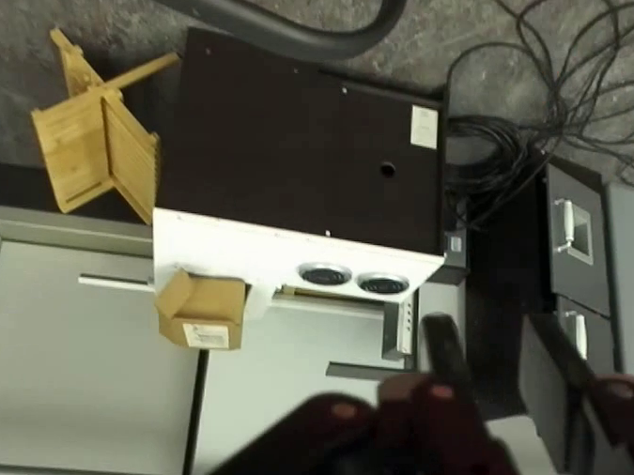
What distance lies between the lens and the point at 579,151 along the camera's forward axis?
1666 millimetres

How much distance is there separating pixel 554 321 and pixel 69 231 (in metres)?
1.949

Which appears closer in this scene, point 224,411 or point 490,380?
point 490,380

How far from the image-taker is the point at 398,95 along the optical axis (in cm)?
155.2

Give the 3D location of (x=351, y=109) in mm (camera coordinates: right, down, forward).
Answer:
(77, -276, 1508)

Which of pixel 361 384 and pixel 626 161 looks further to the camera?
pixel 361 384

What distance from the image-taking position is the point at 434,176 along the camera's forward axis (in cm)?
148.8

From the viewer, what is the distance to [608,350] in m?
1.549

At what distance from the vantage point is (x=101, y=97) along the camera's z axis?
163.0 centimetres

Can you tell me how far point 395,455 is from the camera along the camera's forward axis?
0.118 m

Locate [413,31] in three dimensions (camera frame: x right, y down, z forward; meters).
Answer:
(0.197, -0.416, 1.410)

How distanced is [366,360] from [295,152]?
831 mm

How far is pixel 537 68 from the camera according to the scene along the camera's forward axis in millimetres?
1460

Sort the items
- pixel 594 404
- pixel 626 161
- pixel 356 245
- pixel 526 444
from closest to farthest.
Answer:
pixel 594 404 → pixel 356 245 → pixel 626 161 → pixel 526 444

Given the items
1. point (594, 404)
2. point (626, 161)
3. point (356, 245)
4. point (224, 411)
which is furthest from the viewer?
point (224, 411)

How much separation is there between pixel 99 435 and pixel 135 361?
0.213m

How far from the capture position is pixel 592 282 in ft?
5.196

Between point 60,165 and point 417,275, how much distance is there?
37.35 inches

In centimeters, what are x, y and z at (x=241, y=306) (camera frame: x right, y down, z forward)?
(-16.4, 15.3, 152.6)

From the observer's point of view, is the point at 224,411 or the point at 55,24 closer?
the point at 55,24

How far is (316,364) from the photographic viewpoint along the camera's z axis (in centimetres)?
198.9

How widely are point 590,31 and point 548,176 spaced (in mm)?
363

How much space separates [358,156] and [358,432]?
4.475 ft
